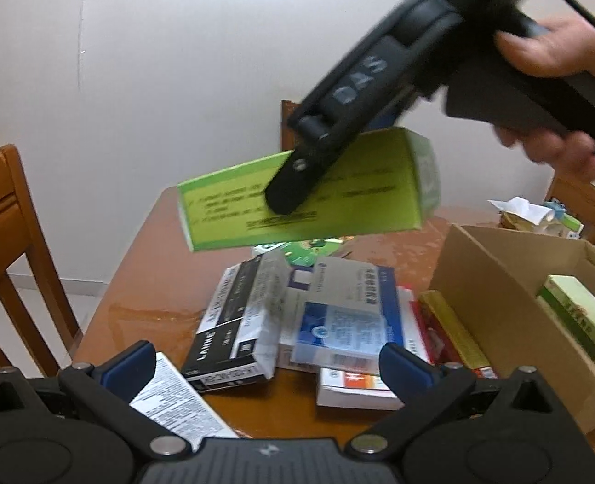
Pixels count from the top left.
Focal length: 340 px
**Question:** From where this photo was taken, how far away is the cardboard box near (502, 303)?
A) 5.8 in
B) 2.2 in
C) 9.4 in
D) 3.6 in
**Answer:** C)

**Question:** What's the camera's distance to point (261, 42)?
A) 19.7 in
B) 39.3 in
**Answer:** B)

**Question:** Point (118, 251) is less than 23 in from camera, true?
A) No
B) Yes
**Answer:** A)

